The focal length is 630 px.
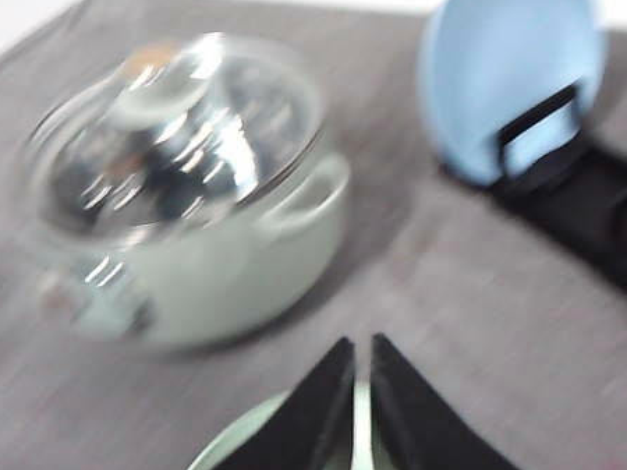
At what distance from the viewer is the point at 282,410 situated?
9.2 centimetres

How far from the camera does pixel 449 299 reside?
0.503m

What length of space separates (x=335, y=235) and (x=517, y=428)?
19.2cm

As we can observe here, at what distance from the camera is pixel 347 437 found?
0.103m

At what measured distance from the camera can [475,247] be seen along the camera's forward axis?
534mm

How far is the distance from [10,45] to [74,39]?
0.106m

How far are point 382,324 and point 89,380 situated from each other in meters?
0.235

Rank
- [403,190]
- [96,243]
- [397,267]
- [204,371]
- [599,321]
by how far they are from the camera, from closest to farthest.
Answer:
[96,243] → [599,321] → [204,371] → [397,267] → [403,190]

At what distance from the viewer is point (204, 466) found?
42.0 cm

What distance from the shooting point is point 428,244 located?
0.547 metres

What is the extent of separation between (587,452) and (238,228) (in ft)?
0.883

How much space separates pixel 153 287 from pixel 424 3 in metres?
0.585

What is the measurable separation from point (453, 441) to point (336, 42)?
78.0 centimetres

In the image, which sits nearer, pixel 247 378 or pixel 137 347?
pixel 247 378

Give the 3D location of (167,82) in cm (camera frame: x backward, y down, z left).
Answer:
(-45.9, -11.0, 10.4)

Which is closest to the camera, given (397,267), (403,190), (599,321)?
(599,321)

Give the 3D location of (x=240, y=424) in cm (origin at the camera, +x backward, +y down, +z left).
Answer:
(-43.5, 12.7, 4.8)

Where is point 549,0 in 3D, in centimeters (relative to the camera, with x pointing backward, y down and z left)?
(-53.8, -20.7, -20.9)

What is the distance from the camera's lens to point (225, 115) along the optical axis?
22.63 inches

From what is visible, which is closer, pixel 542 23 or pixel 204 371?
pixel 204 371

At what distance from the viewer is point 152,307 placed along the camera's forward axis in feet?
1.486

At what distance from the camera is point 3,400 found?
1.711 ft

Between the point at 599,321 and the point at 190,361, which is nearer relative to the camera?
the point at 599,321
